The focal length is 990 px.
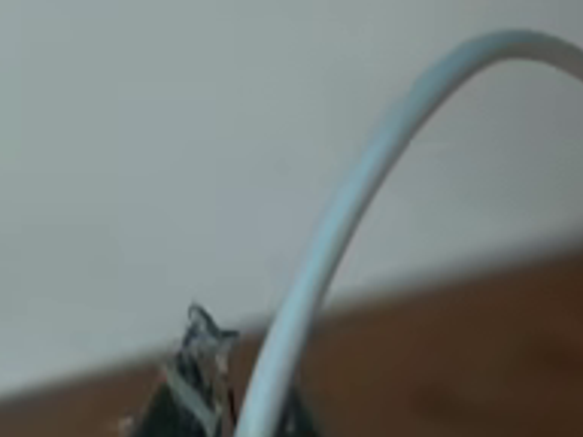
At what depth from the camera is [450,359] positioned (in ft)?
2.077

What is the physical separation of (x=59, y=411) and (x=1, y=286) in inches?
4.66

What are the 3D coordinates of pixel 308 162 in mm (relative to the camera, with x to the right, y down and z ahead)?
(8, -33, 570)

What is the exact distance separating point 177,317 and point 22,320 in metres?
0.102

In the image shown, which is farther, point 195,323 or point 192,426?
point 195,323

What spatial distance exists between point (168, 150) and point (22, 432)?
0.264m

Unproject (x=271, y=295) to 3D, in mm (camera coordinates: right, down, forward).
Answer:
(-15, 49, 659)

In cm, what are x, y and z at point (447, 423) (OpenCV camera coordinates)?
(9.0, 11.9, 61.0)

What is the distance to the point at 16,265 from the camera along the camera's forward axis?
1.997 ft

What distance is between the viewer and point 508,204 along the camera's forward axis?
619 millimetres

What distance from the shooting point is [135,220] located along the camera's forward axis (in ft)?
1.933

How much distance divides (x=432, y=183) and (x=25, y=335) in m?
0.288

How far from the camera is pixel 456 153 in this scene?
1.898ft

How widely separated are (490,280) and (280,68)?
9.02 inches

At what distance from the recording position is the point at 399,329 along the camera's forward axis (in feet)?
2.155

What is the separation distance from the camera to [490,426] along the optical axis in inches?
23.67

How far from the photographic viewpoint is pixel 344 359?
2.146ft

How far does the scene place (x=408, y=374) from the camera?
0.636 meters

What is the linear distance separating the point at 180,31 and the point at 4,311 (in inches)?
10.01
